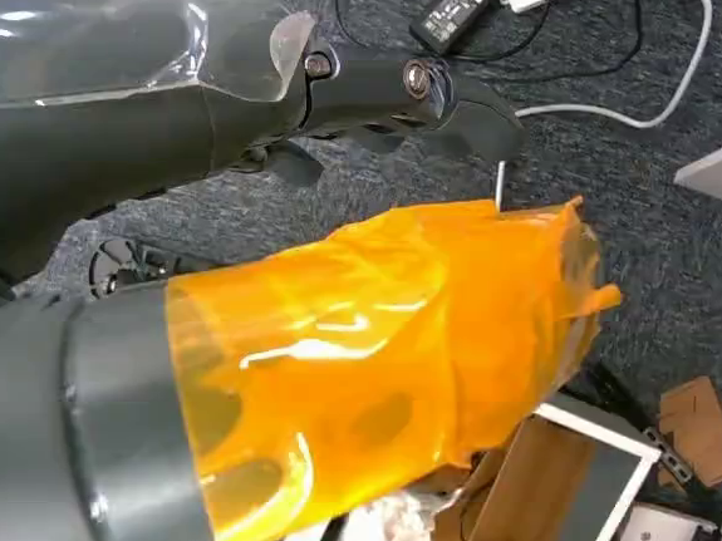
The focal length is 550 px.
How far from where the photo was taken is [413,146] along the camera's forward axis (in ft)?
2.067

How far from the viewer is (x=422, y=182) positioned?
635mm

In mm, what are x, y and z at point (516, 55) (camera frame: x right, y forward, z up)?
(177, 617, 243)

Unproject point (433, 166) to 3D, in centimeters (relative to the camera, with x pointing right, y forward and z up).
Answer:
(8.5, 63.2, 12.0)

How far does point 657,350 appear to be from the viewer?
64.8 cm

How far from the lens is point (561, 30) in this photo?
0.613 meters

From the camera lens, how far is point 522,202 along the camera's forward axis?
2.073 feet

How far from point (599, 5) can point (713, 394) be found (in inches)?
19.06

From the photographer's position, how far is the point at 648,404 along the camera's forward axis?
0.656 metres

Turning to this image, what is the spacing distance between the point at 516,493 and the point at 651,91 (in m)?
0.487

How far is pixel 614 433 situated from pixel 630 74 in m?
0.402

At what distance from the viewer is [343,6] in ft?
2.032

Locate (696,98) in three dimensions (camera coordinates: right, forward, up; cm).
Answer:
(38.6, 61.5, 19.8)

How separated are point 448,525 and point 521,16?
0.575 m

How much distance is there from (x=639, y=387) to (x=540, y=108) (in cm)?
35.8

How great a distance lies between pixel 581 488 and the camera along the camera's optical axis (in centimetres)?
64.0

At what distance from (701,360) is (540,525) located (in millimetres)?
280

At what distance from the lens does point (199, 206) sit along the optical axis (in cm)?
64.8
